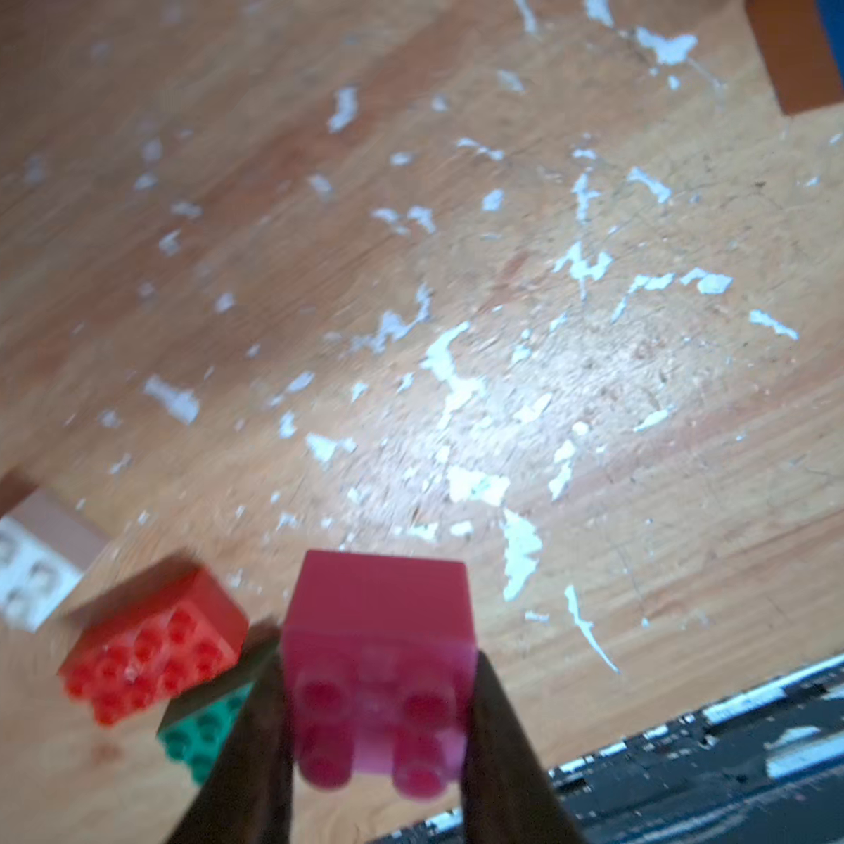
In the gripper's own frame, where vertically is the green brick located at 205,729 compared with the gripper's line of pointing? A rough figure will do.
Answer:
Down by 104 millimetres.
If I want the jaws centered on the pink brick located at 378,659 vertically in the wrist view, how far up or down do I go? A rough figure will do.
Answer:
Up by 16 millimetres.
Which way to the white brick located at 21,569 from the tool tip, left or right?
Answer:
Left.
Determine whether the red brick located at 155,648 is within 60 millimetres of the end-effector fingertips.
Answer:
Nope.
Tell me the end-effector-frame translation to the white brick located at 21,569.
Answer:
Left by 119 millimetres; down by 31 millimetres; forward by 59 millimetres.
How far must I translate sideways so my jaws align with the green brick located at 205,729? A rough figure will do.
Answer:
Left by 66 millimetres.
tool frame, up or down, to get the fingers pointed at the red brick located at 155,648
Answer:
Down.
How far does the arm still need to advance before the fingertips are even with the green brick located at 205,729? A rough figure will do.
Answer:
52 millimetres.
